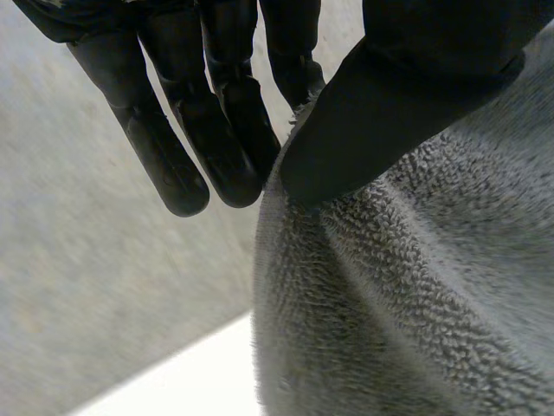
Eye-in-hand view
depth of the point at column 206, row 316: 0.57 meters
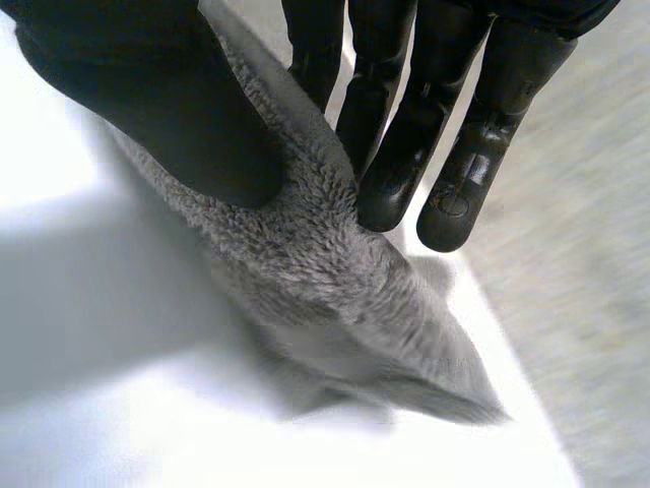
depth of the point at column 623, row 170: 0.48 meters
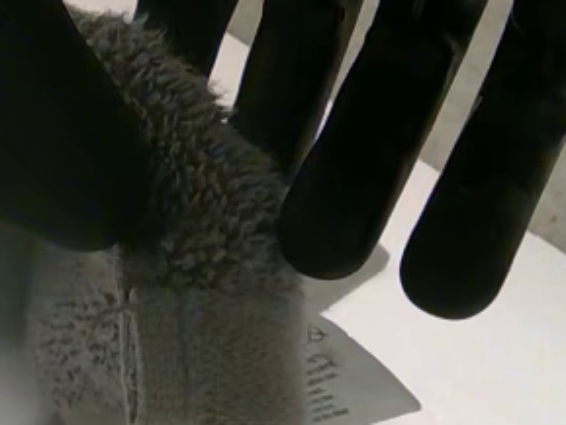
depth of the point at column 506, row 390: 0.37 meters
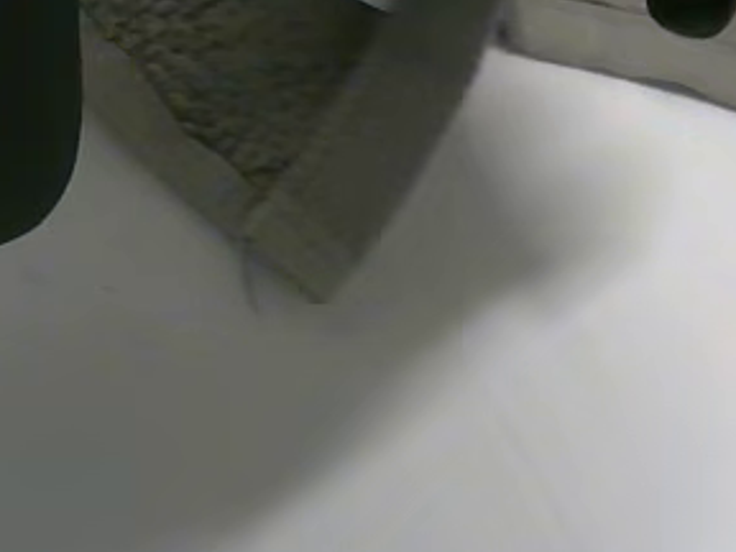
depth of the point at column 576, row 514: 0.17 meters
